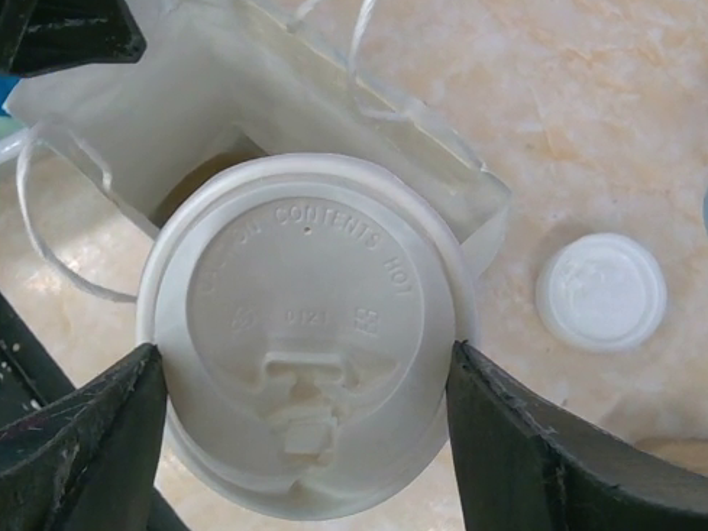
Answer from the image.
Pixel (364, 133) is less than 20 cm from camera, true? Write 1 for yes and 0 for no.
0

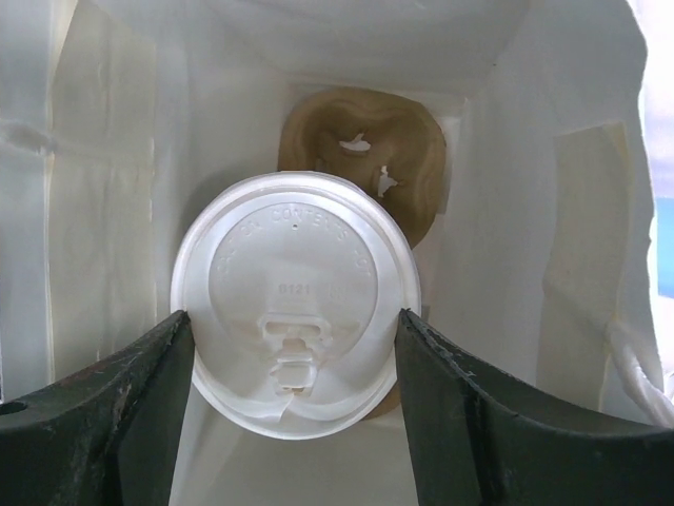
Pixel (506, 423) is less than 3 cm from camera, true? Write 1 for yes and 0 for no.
0

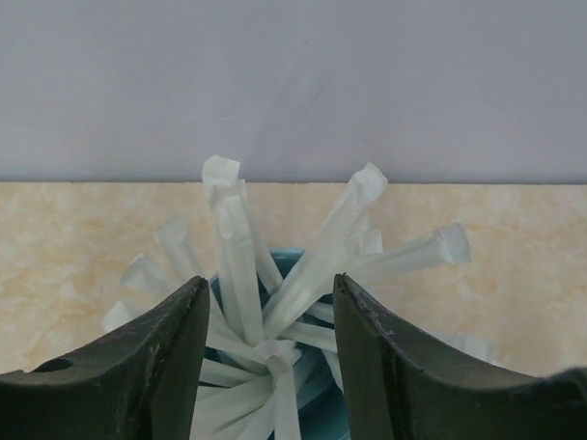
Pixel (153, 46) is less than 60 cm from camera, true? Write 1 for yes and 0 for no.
1

